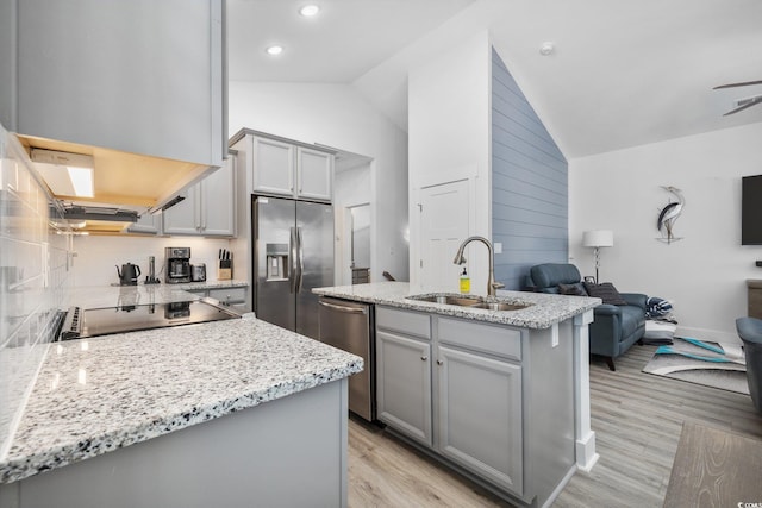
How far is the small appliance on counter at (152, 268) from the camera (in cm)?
334.6
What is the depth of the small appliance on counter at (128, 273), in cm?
312.2
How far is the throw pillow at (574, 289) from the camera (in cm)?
407.4
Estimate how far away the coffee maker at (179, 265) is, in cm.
340.8
